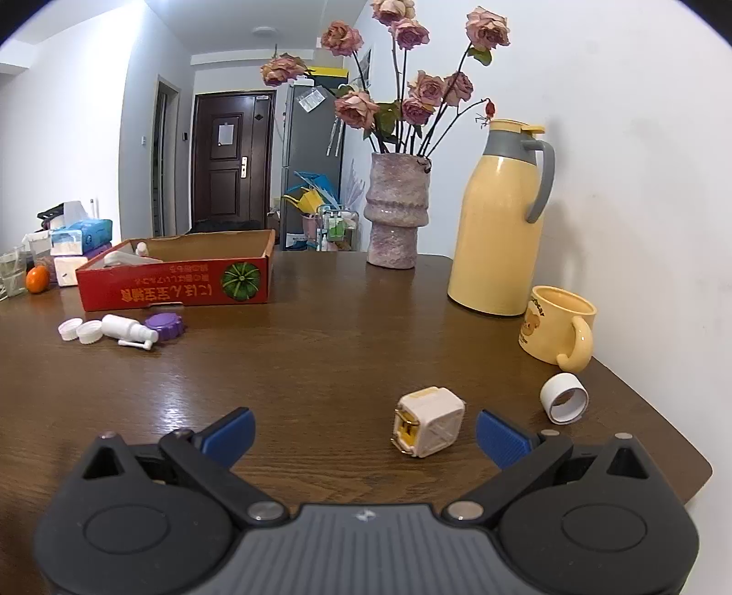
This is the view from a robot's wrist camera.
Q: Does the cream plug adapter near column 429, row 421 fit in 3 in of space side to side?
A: yes
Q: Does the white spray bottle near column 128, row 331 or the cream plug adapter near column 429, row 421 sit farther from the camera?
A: the white spray bottle
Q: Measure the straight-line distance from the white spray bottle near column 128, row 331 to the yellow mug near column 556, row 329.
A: about 20.5 in
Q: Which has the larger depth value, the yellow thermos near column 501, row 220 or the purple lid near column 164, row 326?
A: the yellow thermos
